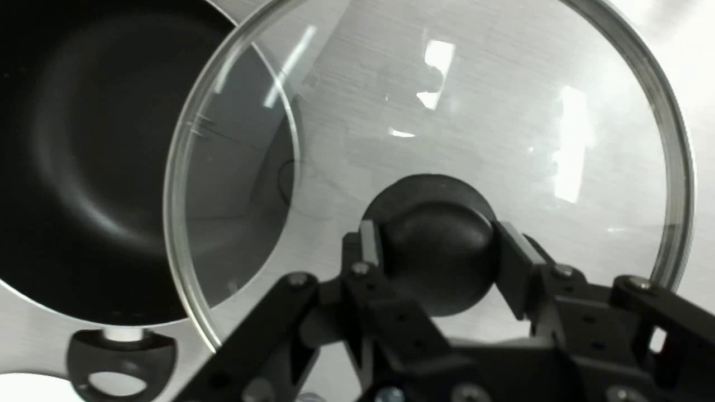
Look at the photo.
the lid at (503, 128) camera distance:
386 millimeters.
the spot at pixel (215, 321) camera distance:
229 millimeters.
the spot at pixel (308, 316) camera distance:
108 millimeters.
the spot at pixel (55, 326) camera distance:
360 millimeters.
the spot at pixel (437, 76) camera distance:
371 millimeters.
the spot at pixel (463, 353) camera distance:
93 millimeters.
